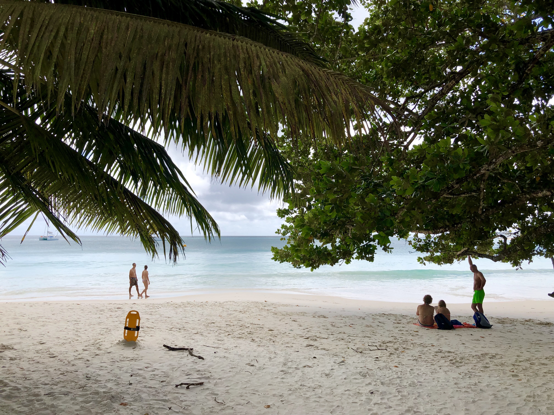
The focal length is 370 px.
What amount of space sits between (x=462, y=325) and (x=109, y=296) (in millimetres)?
14015

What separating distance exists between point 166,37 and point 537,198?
4739 mm

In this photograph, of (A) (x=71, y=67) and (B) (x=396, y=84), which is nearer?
(A) (x=71, y=67)

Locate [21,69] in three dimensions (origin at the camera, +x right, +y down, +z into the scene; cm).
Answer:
(-131, -71, 188)

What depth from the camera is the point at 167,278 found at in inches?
1041

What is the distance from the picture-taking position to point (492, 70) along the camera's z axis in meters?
4.88

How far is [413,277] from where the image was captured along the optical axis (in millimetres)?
27734

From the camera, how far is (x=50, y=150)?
3.13 metres

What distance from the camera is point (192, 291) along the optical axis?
18.1m

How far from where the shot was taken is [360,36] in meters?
4.61

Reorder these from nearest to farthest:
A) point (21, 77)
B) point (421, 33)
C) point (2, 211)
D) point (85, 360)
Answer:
point (21, 77), point (2, 211), point (421, 33), point (85, 360)

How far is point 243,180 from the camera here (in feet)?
12.3

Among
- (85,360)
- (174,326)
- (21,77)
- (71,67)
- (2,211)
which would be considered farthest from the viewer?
(174,326)

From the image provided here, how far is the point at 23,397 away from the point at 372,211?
4133 millimetres

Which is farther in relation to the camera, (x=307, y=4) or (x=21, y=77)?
(x=307, y=4)

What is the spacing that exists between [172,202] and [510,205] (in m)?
4.14

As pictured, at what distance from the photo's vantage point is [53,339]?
6.58 meters

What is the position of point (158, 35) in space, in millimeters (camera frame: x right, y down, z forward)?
(-583, -846, 1810)

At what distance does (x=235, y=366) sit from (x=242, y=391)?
908 mm

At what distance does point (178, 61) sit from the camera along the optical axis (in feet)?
5.75

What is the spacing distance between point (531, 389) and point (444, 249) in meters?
4.40

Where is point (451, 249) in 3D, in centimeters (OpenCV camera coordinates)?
(392, 94, 827)

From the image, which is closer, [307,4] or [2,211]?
[2,211]
